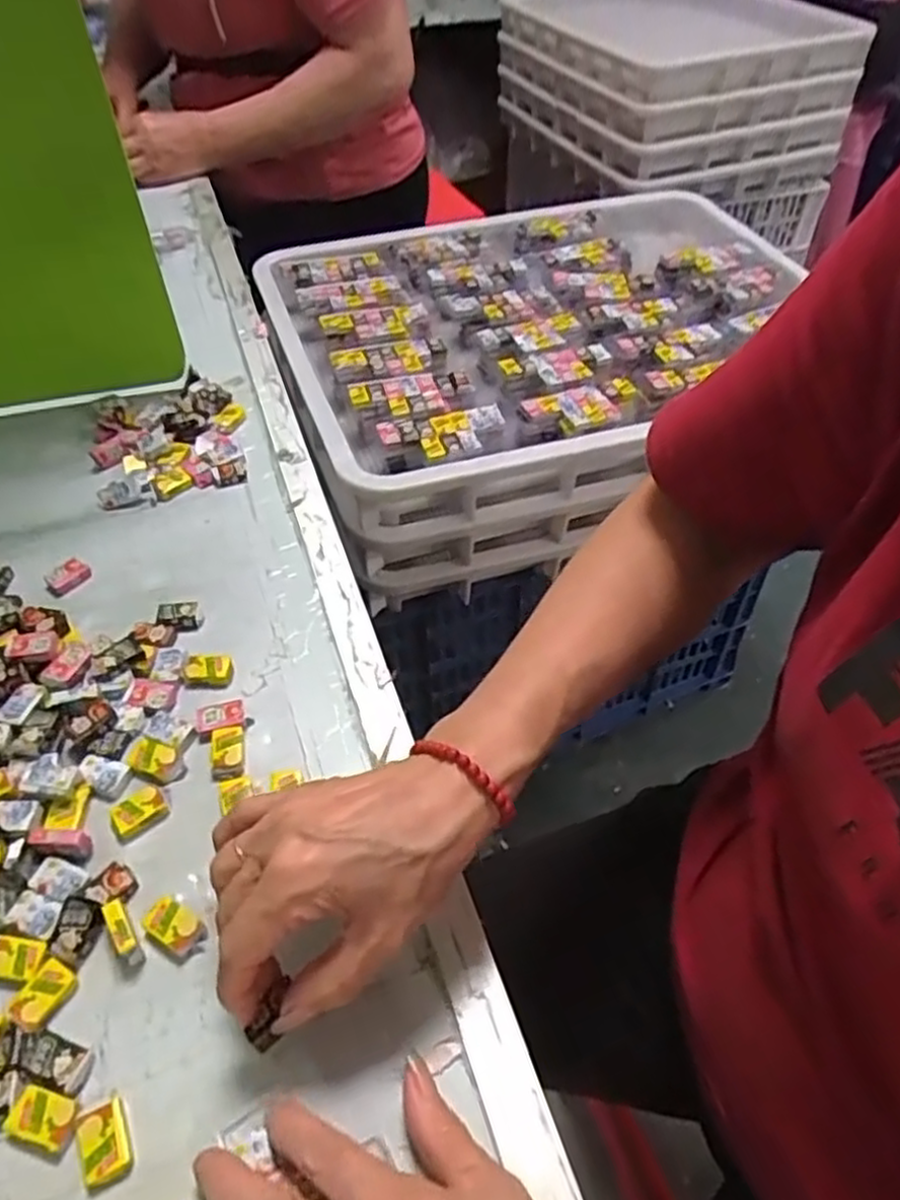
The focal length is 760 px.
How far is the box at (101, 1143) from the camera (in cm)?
29.9
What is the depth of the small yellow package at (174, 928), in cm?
34.8
